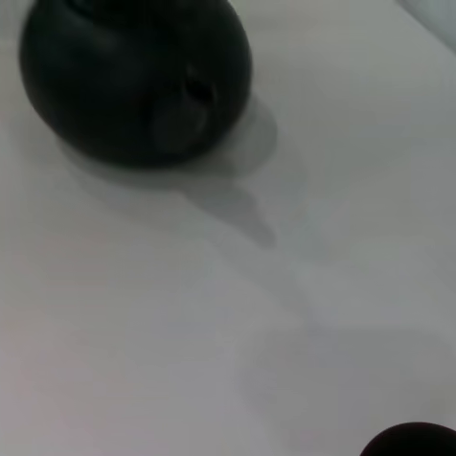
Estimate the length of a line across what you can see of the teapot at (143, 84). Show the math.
Physical size ≈ 11.9 cm
Edge pixels: (24, 84), (250, 84)
Apparent size = 250 − 24 = 226 px
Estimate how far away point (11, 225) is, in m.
0.29
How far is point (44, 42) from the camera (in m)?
0.28
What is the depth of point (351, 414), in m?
0.24
